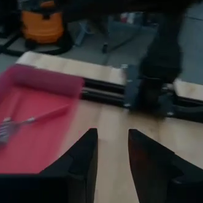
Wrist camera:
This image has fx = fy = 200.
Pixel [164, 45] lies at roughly 40.6 cm from the camera.
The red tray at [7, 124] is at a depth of 40.5 cm.
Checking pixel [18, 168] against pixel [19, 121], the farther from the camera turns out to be pixel [19, 121].
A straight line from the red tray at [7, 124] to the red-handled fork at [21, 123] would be 2.9 cm long.
